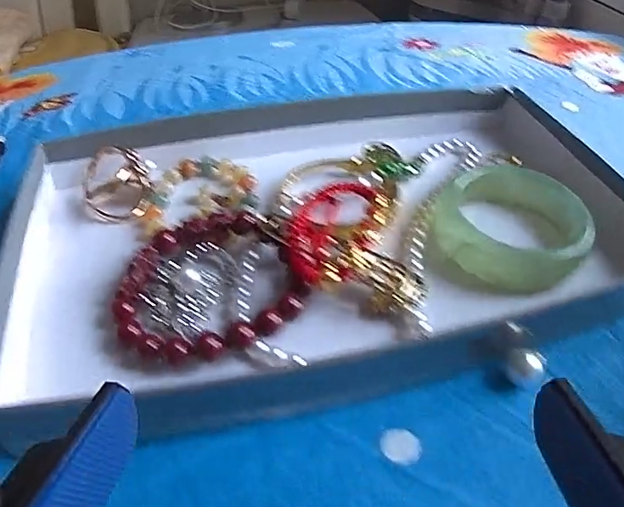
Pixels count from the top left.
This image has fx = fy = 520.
### how much behind the spot at <617, 335> is the spot at <141, 49>
1: 6 cm
2: 25 cm
3: 12 cm
4: 49 cm
2

### How far is the spot at <390, 452> from where the picture was taken?
1: 9 cm
2: 16 cm
2

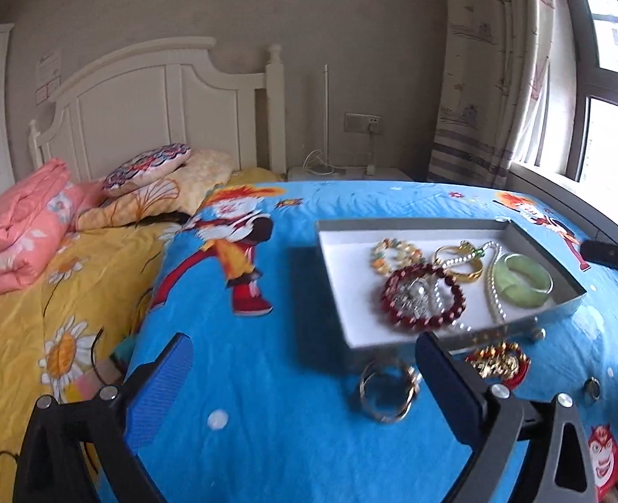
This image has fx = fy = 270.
### How far is the spot at <487, 264> from where the picture was taken?
1: 27 cm
2: 107 cm
3: 54 cm
1

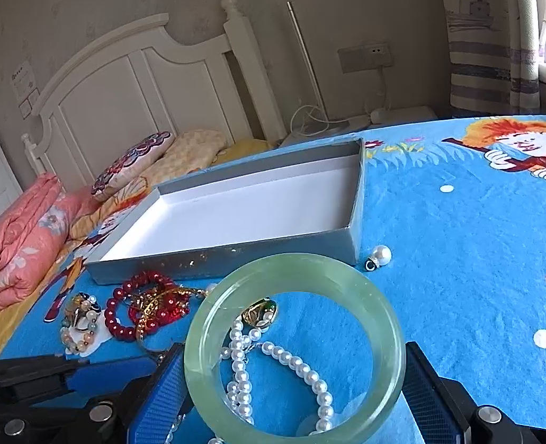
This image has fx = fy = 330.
### How far is the spot at <217, 151> from where the picture was taken?
1: 55 cm
2: 117 cm
3: 26 cm
2

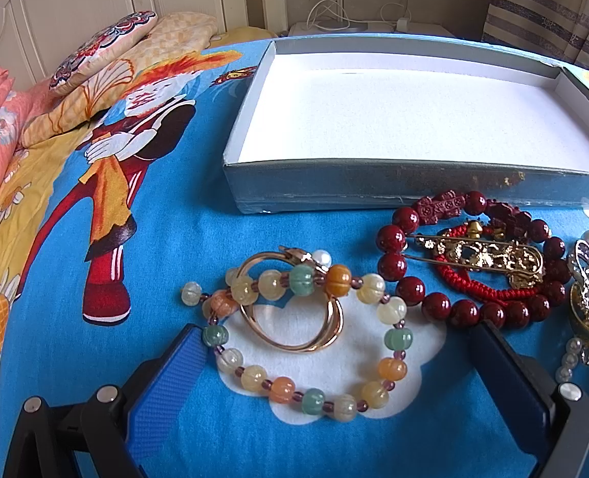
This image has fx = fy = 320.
### How far is the spot at <498, 468> from where the picture was taken?
1: 23 cm
2: 7 cm
3: 42 cm
4: 13 cm
2

